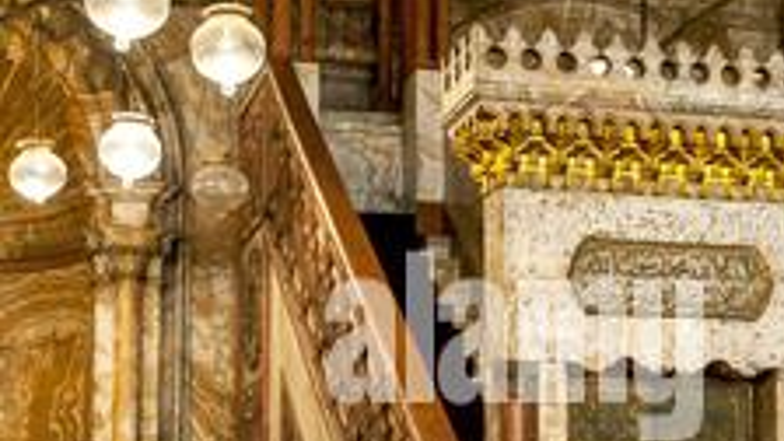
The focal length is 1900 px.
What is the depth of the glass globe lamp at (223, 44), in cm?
598.0
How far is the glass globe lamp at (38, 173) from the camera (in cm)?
724.8
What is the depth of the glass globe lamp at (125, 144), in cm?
670.9
